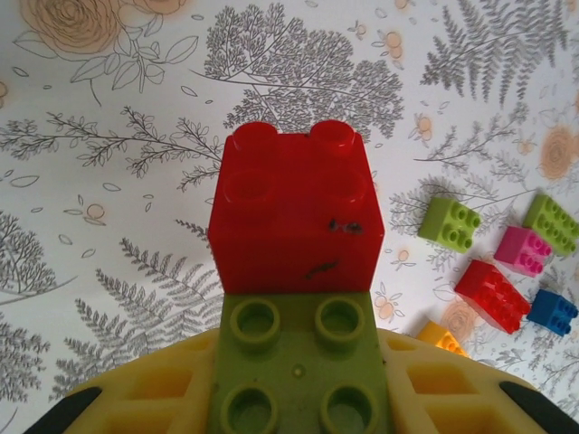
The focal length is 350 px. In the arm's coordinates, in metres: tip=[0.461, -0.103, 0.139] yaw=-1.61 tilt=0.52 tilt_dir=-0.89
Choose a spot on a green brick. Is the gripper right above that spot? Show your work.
Green brick: at (300, 368)
Going straight down, the gripper lands at: (215, 256)
Gap right in the picture ≈ -0.011 m, after correcting for the viewing angle (in raw pixels, the point is right of the landing spot)
Gap up in the picture ≈ 0.011 m, after correcting for the viewing angle (in raw pixels, the point is below the landing spot)
Picture right, in the arm's axes = (cos(yaw), sin(yaw)) = (cos(-1.61), sin(-1.61)) = (-0.039, -0.999)
Picture up, in the arm's axes = (-sin(yaw), cos(yaw)) = (0.999, -0.039)
Move = gap right × picture right + gap up × picture up = -0.011 × (-0.039, -0.999) + 0.011 × (0.999, -0.039) = (0.011, 0.011) m
New position = tip + move = (0.461, -0.103) + (0.011, 0.011) = (0.472, -0.092) m
Distance to move = √(0.011² + 0.011²) = 0.016 m
Lined up (within 0.02 m)? 0.016 < 0.02, so yes
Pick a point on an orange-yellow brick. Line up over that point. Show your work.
Orange-yellow brick: at (432, 334)
Going straight down, the gripper lands at: (215, 256)
Gap right in the picture ≈ 0.159 m
Gap up in the picture ≈ -0.075 m
Picture right, in the arm's axes = (cos(yaw), sin(yaw)) = (cos(-1.61), sin(-1.61)) = (-0.039, -0.999)
Picture up, in the arm's axes = (-sin(yaw), cos(yaw)) = (0.999, -0.039)
Move = gap right × picture right + gap up × picture up = 0.159 × (-0.039, -0.999) + (-0.075) × (0.999, -0.039) = (-0.081, -0.156) m
New position = tip + move = (0.461, -0.103) + (-0.081, -0.156) = (0.380, -0.259) m
Distance to move = √((-0.081)² + (-0.156)²) = 0.176 m
Lined up already (within 0.02 m)? 0.176 ≥ 0.02, so no
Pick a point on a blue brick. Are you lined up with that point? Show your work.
Blue brick: at (554, 312)
Going straight down, the gripper lands at: (215, 256)
Gap right in the picture ≈ 0.292 m
Gap up in the picture ≈ -0.078 m
Picture right, in the arm's axes = (cos(yaw), sin(yaw)) = (cos(-1.61), sin(-1.61)) = (-0.039, -0.999)
Picture up, in the arm's axes = (-sin(yaw), cos(yaw)) = (0.999, -0.039)
Move = gap right × picture right + gap up × picture up = 0.292 × (-0.039, -0.999) + (-0.078) × (0.999, -0.039) = (-0.089, -0.289) m
New position = tip + move = (0.461, -0.103) + (-0.089, -0.289) = (0.372, -0.392) m
Distance to move = √((-0.089)² + (-0.289)²) = 0.302 m
Lined up (within 0.02 m)? 0.302 ≥ 0.02, so no
